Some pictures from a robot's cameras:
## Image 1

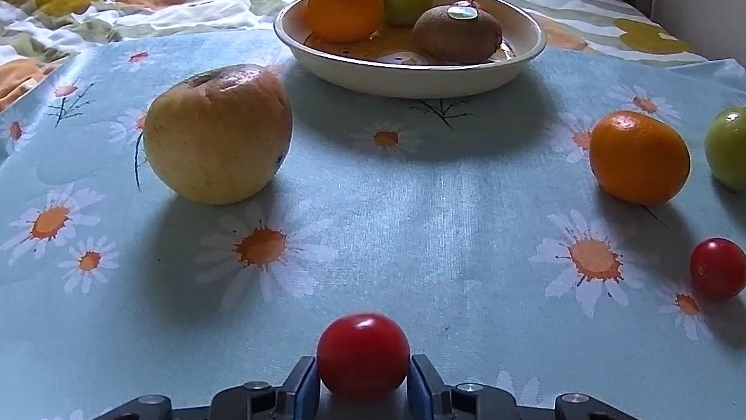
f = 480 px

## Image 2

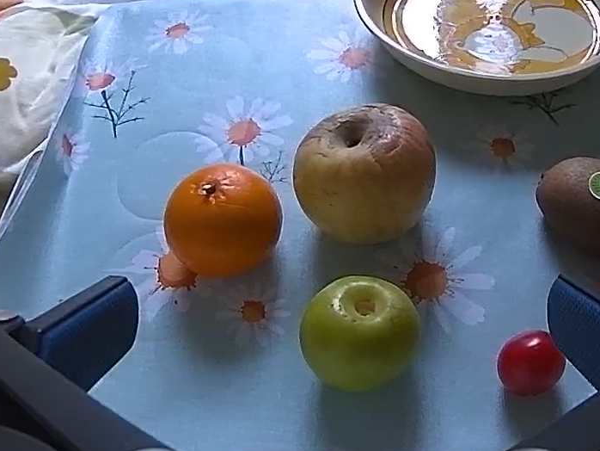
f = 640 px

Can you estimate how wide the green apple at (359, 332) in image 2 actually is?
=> My estimate is 5.1 centimeters.
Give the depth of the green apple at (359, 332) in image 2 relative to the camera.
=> It's roughly 25.6 centimeters from the lens.
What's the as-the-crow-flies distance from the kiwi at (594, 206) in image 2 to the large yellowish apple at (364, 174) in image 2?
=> 11.7 centimeters
